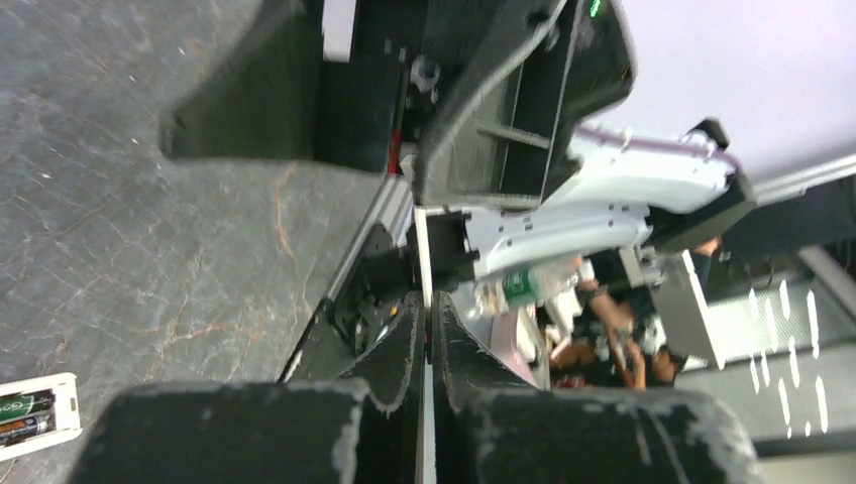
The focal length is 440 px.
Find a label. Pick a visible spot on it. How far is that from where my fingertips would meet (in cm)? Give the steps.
Where the fingertips would meet: at (429, 298), depth ≈ 14.9 cm
Label: at (518, 284), depth ≈ 84.3 cm
Ahead = object depth − fingertip depth = 84.3 − 14.9 = 69.4 cm
Right of the fingertips ≈ 16.3 cm
Down from the fingertips ≈ 6.2 cm
Total distance = √(ahead² + right² + down²) = √(69.4² + 16.3² + 6.2²) = 71.6 cm
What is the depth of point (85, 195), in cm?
28.9
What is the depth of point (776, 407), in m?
3.484
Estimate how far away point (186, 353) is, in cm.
31.6
